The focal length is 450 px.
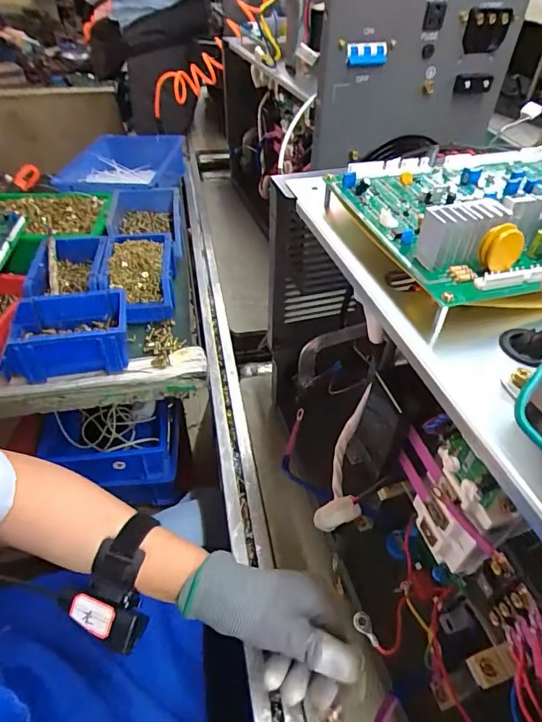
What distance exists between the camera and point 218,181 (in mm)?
1156

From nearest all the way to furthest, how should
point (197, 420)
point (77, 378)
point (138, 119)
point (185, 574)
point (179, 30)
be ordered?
1. point (185, 574)
2. point (77, 378)
3. point (197, 420)
4. point (179, 30)
5. point (138, 119)

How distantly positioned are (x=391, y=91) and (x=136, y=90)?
3.039 feet

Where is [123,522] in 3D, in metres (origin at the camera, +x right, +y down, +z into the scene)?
(-0.121, 0.131, 0.367)

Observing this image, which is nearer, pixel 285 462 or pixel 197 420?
pixel 285 462

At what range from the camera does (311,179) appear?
0.404 m

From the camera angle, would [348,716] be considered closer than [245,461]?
Yes

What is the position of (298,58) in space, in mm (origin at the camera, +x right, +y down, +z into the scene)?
(40, -437, 649)

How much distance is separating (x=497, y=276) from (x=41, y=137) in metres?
1.746

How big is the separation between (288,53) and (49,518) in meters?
0.794

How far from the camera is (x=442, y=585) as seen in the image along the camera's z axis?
363mm

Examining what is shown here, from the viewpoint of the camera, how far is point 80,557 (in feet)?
1.207

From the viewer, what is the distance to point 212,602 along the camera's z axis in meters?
0.340

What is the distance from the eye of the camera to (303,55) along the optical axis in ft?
2.105

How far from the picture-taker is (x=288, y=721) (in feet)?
1.185

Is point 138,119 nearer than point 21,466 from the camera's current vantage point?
No

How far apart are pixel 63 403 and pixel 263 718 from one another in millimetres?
419

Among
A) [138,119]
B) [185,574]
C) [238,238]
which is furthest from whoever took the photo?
[138,119]

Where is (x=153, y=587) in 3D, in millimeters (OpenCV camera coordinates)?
(-93, 181, 358)

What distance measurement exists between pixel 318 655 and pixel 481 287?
0.893ft

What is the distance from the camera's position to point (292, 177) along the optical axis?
416 mm

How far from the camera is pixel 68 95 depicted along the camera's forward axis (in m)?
1.539

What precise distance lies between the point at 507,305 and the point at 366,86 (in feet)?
1.541
